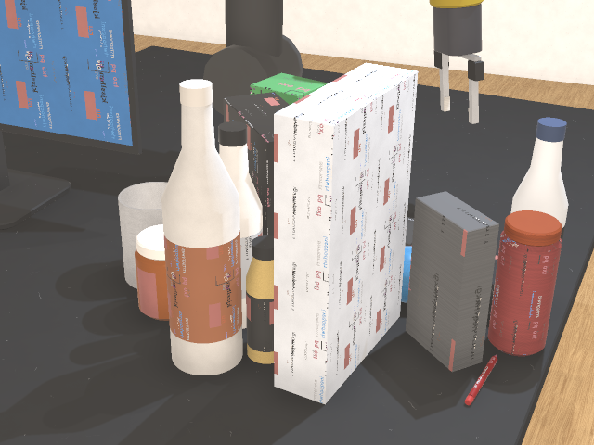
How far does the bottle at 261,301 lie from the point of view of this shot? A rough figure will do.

88 centimetres

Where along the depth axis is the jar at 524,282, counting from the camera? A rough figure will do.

89 centimetres

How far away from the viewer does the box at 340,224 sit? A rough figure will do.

79 centimetres

